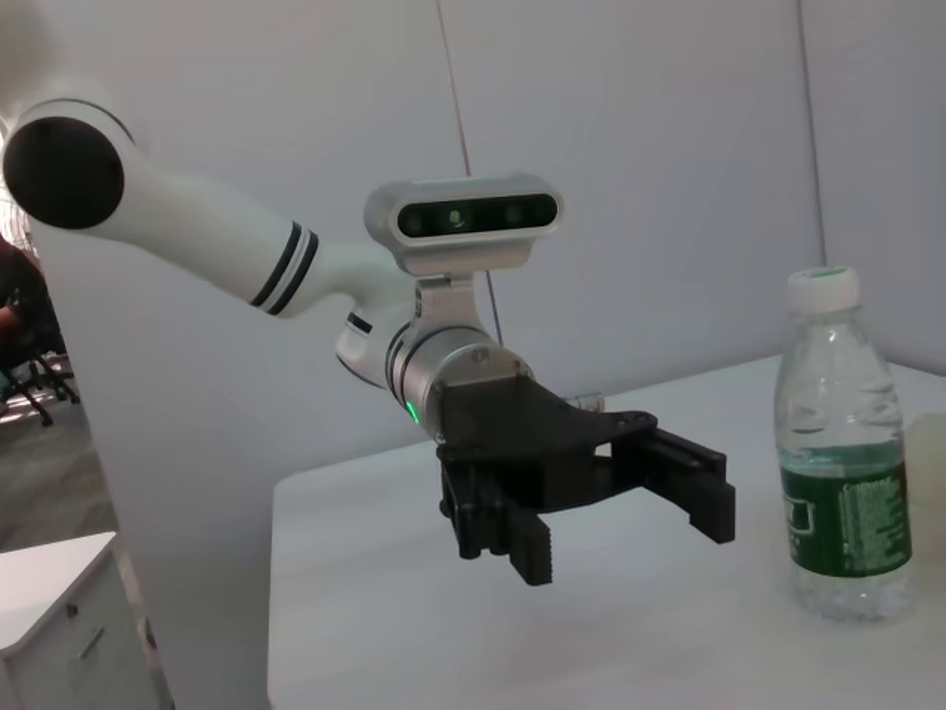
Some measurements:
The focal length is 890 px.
The bottle cap at (825, 289): how wide? -> 31 millimeters
i need the depth for the bottle cap at (825, 289) -> 423 millimeters
